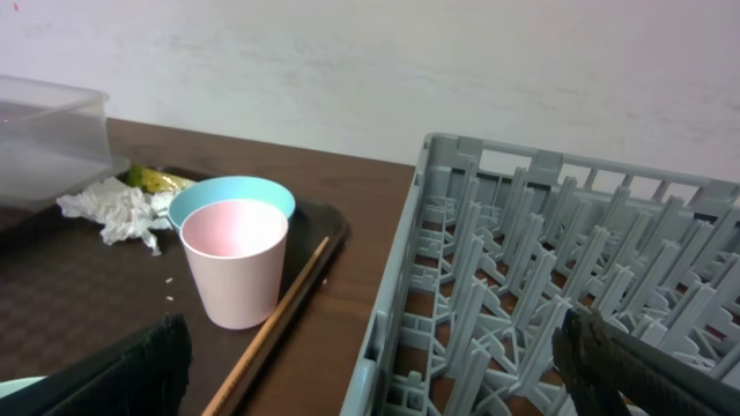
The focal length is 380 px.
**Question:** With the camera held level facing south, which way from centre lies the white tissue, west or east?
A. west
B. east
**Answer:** B

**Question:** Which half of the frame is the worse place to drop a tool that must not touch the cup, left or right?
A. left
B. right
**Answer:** A

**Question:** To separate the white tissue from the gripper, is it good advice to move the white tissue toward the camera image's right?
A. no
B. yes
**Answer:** A

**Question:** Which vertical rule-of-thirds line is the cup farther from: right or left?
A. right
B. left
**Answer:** A

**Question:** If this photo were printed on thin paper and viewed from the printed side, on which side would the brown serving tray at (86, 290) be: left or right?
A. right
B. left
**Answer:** B

